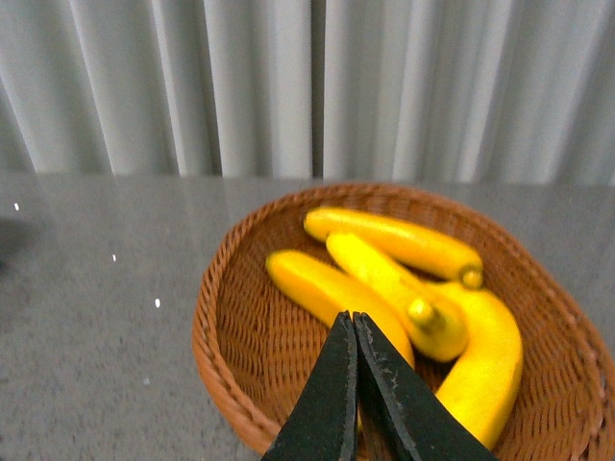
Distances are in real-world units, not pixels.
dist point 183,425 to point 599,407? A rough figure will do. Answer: Approximately 24 centimeters.
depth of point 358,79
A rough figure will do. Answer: Somewhere near 59 centimeters.
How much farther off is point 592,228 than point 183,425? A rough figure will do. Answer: 24 centimeters behind.
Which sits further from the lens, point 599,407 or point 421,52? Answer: Point 421,52 is more distant.
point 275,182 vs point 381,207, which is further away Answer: Point 275,182 is further away.
